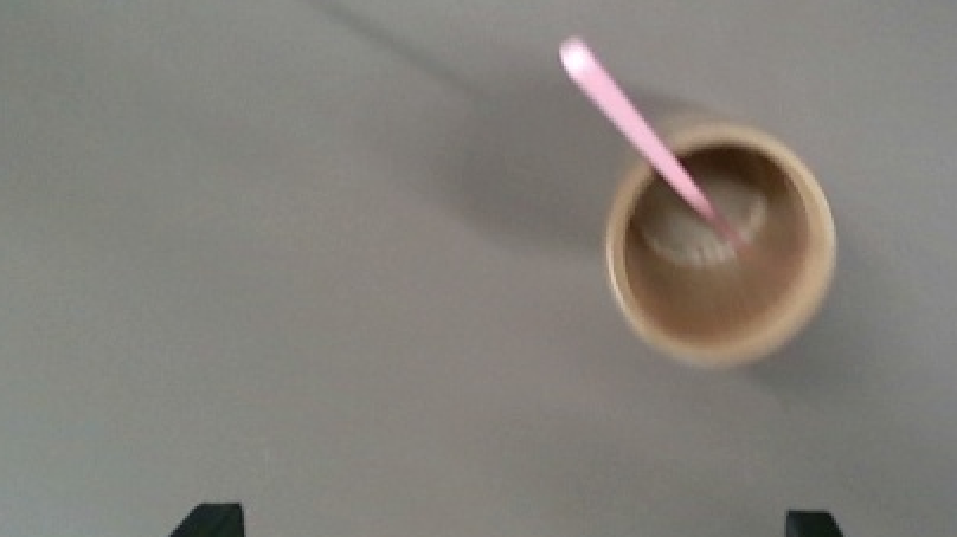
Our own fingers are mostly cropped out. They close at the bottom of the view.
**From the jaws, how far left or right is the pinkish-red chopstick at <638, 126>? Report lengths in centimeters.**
Right 3.1 centimetres

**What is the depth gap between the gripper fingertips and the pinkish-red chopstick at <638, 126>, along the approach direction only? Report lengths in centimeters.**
16.4 centimetres

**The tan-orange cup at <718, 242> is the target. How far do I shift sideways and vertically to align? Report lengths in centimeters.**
Right 7.7 centimetres, then up 0.7 centimetres

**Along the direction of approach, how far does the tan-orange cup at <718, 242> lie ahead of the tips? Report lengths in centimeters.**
27.2 centimetres

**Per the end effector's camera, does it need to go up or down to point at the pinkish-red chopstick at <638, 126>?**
Up

